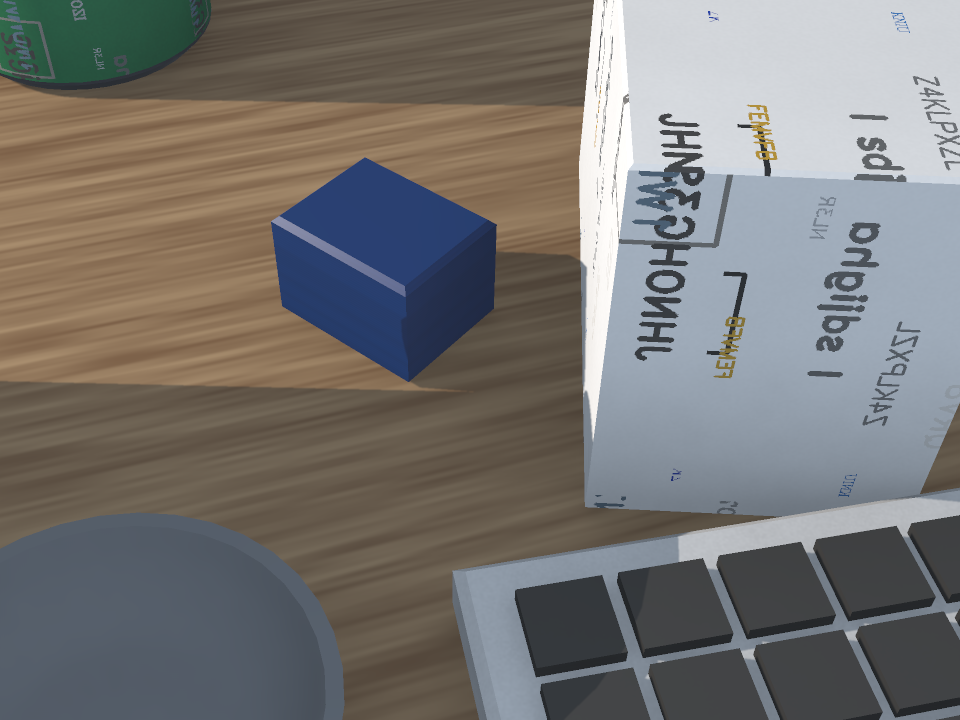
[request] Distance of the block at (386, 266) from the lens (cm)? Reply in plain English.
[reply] The camera is 26.0 centimetres from the block at (386, 266).
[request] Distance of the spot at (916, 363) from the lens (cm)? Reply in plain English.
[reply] The camera is 21.7 centimetres from the spot at (916, 363).
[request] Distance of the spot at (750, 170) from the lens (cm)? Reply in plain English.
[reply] The camera is 19.0 centimetres from the spot at (750, 170).
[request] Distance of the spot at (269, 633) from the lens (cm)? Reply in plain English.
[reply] The camera is 21.7 centimetres from the spot at (269, 633).
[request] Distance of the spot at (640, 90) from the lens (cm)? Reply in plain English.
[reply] The camera is 20.4 centimetres from the spot at (640, 90).
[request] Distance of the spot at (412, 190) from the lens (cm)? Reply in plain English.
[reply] The camera is 27.8 centimetres from the spot at (412, 190).
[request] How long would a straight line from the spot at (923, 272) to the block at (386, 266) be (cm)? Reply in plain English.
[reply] They're about 11.0 centimetres apart.
